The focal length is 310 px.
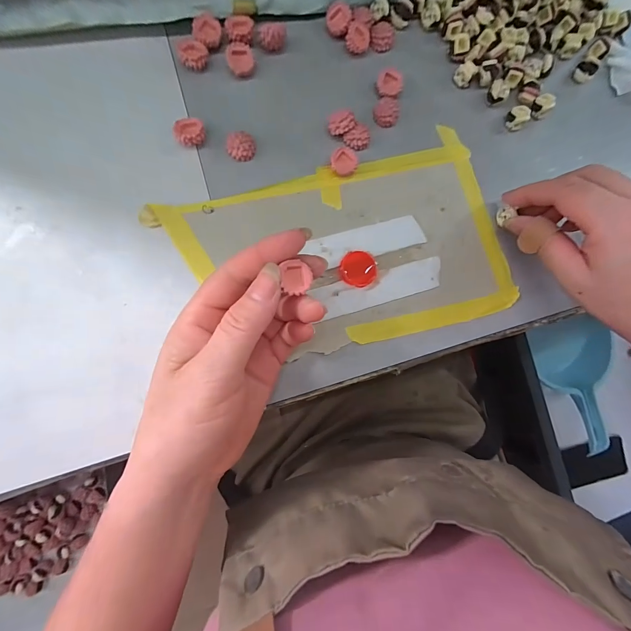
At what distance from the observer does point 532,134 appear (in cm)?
26.7

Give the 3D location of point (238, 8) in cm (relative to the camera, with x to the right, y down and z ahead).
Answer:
(-5.5, -22.1, 22.3)

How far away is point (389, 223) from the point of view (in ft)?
0.782

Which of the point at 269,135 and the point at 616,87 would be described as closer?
the point at 269,135

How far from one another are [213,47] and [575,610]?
1.284 ft

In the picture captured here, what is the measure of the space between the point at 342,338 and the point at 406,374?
0.485 ft

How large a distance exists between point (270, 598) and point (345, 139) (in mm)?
295

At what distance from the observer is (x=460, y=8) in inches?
9.88

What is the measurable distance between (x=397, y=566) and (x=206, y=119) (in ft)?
1.027

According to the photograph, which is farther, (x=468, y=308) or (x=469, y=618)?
(x=468, y=308)

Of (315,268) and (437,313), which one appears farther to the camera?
(437,313)

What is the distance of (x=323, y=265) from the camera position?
0.566ft

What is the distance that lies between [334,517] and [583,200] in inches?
9.73

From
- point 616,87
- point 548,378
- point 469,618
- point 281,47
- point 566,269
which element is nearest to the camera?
point 469,618

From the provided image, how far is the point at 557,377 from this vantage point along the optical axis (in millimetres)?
615

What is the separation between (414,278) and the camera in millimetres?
236

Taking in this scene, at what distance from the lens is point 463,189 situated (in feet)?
0.824

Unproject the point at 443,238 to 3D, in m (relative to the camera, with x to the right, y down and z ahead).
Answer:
(0.101, -0.061, 0.245)

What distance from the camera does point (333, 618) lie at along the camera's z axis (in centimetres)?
15.9

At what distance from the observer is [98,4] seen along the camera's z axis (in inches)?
8.06

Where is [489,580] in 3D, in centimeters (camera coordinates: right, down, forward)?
(9.0, 13.7, 16.1)

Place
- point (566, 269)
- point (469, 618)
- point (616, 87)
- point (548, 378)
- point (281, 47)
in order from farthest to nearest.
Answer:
point (548, 378)
point (616, 87)
point (281, 47)
point (566, 269)
point (469, 618)

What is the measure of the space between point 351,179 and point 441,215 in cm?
7.7
